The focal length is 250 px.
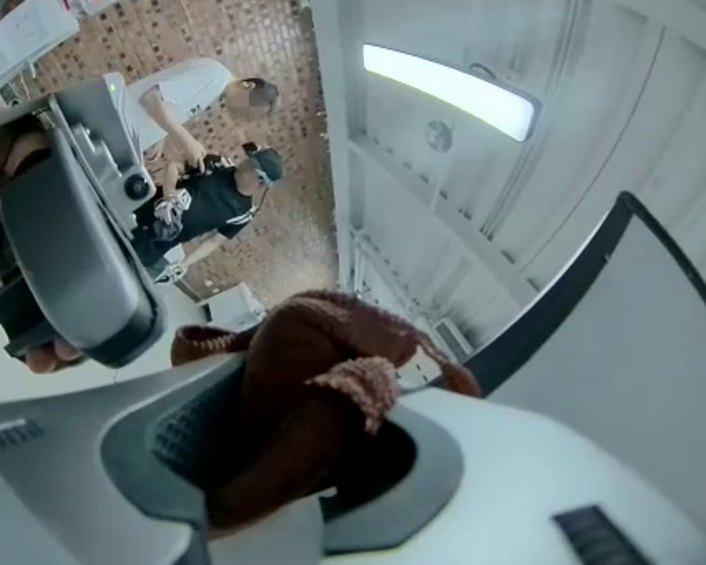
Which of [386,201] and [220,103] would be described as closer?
[220,103]

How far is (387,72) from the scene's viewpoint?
119.6 centimetres

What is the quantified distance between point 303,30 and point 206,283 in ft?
10.207

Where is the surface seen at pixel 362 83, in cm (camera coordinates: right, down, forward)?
(19.4, -180.7, 195.3)

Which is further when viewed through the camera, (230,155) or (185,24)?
(230,155)

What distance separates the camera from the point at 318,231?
11.282ft

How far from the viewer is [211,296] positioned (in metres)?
3.336

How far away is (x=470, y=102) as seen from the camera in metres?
0.938

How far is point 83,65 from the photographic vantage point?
2.065 ft

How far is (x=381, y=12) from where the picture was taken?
126.0 centimetres

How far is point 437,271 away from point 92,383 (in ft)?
10.062

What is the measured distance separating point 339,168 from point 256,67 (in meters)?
1.460

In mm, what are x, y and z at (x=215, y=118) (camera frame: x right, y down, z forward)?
(-1040, -1289, 1520)

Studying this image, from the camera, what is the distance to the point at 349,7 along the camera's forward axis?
132.4 cm

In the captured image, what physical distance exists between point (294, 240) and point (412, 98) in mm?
2235

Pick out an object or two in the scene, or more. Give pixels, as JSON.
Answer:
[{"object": "cloth", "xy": [313, 409]}]

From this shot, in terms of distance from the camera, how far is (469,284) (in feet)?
7.586

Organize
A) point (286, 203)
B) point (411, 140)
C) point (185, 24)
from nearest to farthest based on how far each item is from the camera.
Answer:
point (185, 24)
point (411, 140)
point (286, 203)
